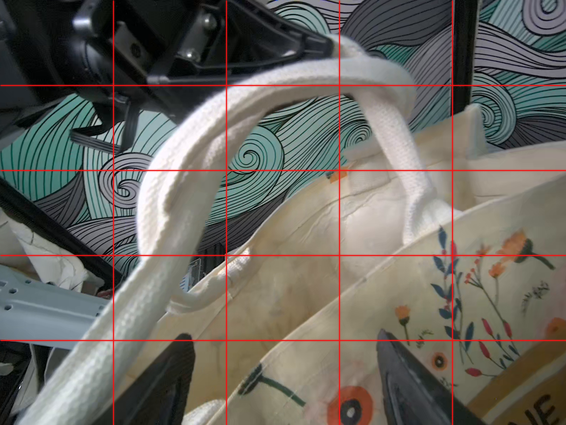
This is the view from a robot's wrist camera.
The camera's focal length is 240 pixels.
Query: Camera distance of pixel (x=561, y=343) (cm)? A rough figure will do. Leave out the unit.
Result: 15
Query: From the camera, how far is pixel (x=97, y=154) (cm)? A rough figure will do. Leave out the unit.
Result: 51
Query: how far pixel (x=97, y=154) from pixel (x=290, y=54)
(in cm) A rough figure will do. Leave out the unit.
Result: 56
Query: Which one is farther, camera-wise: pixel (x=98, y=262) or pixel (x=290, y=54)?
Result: pixel (x=98, y=262)
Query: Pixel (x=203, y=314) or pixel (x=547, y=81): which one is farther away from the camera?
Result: pixel (x=547, y=81)
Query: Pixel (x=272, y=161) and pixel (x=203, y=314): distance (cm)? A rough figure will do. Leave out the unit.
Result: 45
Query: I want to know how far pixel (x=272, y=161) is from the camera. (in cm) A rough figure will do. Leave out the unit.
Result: 60
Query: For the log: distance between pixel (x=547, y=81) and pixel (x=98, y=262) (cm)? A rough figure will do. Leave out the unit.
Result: 105
